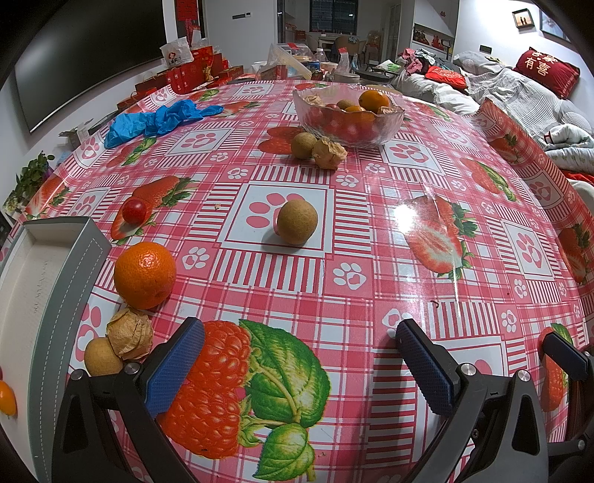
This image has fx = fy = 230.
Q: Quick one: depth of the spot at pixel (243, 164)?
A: roughly 0.203 m
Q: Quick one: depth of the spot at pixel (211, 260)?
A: roughly 0.139 m
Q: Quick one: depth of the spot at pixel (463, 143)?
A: roughly 0.272 m
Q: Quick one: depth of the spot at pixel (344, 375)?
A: roughly 0.099 m
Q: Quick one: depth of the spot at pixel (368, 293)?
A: roughly 0.126 m
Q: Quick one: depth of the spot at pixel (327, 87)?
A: roughly 0.241 m
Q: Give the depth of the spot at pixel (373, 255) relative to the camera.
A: roughly 0.142 m
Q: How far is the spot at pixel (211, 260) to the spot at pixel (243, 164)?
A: roughly 0.110 m
